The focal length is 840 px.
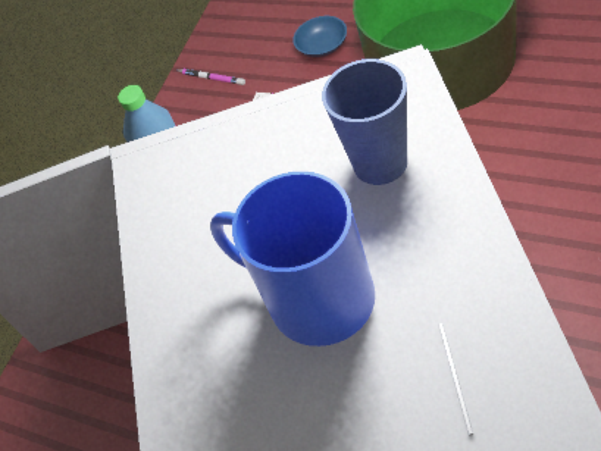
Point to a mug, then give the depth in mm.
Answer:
(294, 237), 655 mm

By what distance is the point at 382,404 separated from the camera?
23.66 inches

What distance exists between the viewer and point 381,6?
117.0cm

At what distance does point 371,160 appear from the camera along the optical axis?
2.225 feet

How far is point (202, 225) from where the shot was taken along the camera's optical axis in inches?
28.63

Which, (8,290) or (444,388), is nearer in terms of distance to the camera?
(444,388)

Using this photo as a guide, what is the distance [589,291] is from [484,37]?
0.320m

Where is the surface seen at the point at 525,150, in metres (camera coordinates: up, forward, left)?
(0.091, 1.048, -0.271)

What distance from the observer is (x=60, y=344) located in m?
1.027

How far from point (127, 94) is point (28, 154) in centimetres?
134.3

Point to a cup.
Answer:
(375, 135)

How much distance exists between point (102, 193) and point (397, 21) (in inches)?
22.21

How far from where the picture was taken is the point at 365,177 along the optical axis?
0.705 meters

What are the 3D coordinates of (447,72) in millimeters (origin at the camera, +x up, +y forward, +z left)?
(187, 1047, -178)

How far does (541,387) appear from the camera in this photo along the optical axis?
0.586m

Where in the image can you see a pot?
(456,3)

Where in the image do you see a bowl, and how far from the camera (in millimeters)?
[321,35], 1238 millimeters

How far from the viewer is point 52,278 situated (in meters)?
0.922

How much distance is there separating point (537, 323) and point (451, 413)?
9.0cm

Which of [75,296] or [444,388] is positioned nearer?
[444,388]
